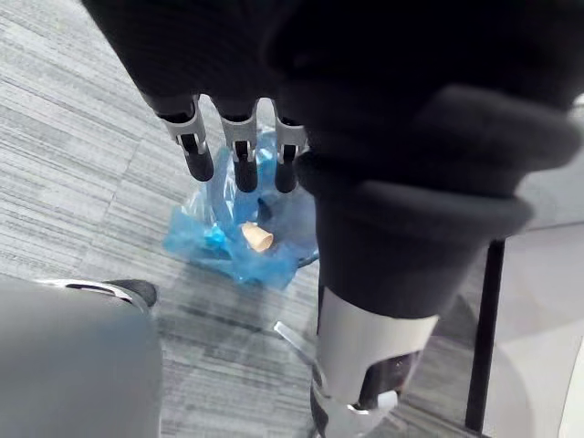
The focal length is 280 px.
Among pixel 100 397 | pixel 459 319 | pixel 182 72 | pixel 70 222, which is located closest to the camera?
pixel 182 72

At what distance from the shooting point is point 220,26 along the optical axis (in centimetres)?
6.1

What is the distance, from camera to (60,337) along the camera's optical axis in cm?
13.4

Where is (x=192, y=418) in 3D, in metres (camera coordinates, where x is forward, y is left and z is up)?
(0.523, 0.201, -0.360)

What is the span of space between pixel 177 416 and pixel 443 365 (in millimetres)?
668

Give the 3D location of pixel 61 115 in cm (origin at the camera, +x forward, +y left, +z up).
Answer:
(49.5, 42.6, 20.1)

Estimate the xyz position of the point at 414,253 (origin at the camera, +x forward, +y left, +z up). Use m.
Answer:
(0.064, -0.027, -0.006)

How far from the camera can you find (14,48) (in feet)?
1.570

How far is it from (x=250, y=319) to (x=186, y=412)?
0.649 ft

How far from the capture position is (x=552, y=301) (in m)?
0.774

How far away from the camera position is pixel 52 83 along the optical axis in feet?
1.627

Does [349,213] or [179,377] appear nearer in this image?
[349,213]

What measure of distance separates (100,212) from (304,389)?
0.547 meters

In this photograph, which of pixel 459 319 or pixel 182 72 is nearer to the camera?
pixel 182 72

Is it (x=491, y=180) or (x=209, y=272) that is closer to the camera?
(x=491, y=180)

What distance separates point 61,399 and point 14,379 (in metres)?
0.026

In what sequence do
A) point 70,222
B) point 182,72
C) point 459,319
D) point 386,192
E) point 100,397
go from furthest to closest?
1. point 459,319
2. point 70,222
3. point 100,397
4. point 182,72
5. point 386,192

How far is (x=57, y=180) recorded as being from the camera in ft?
1.581

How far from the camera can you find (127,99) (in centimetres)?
53.8

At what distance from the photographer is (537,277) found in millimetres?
831

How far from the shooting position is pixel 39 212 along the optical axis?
0.467 metres

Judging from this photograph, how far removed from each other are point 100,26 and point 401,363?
0.132 meters

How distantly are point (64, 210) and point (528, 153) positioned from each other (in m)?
0.622
